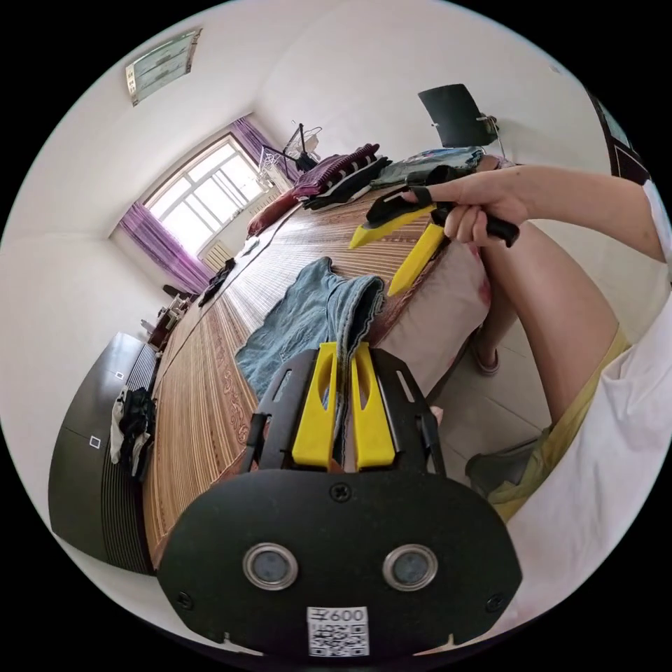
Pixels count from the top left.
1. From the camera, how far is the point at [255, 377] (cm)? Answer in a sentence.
I'd estimate 60 centimetres.
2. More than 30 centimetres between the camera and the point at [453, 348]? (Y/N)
Y.
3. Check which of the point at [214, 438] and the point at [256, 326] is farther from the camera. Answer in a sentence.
The point at [256, 326] is more distant.
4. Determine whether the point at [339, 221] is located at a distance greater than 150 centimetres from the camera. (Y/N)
N.
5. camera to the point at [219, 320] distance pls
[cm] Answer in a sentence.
I'd say 124 centimetres.
